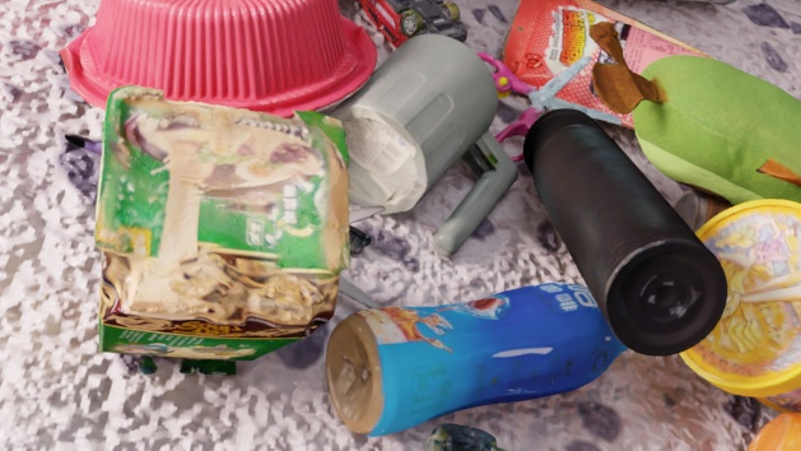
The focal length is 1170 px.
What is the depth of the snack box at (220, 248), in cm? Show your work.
Opposite edges: (220, 105), (220, 374)
Actual size across the view ≈ 13.4 cm
Apparent size = 374 − 105 = 269 px
Distance = focal length × actual size / apparent size = 1170 × 13.4 / 269 = 58.3 cm
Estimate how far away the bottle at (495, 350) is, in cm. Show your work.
Opposite edges: (328, 386), (606, 319)
Actual size across the view ≈ 16.3 cm
Apparent size = √((606 − 328)² + (386 − 319)²) = 286 px
Distance = focal length × actual size / apparent size = 1170 × 16.3 / 286 = 66.7 cm
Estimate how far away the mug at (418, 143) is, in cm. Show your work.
Opposite edges: (440, 34), (440, 254)
Actual size across the view ≈ 14.4 cm
Apparent size = 254 − 34 = 220 px
Distance = focal length × actual size / apparent size = 1170 × 14.4 / 220 = 76.6 cm
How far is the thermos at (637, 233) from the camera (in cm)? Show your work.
Opposite edges: (554, 109), (692, 347)
Actual size across the view ≈ 17.0 cm
Apparent size = √((692 − 554)² + (347 − 109)²) = 275 px
Distance = focal length × actual size / apparent size = 1170 × 17.0 / 275 = 72.3 cm
